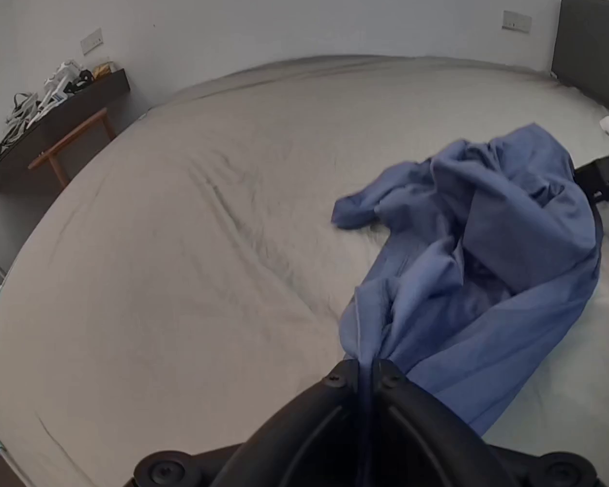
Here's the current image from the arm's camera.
The difference in camera distance, pixel [388, 16] minus pixel [163, 364], is 67.4 cm.
The difference in camera distance, pixel [480, 46] minus pixel [594, 354], is 76.4 cm.
Relative to the camera, pixel [297, 357] sits at a depth of 20.6 cm.
The distance from the camera to pixel [207, 394] is 19.8 cm.
The z-distance from the camera to pixel [277, 363] is 20.7 cm.
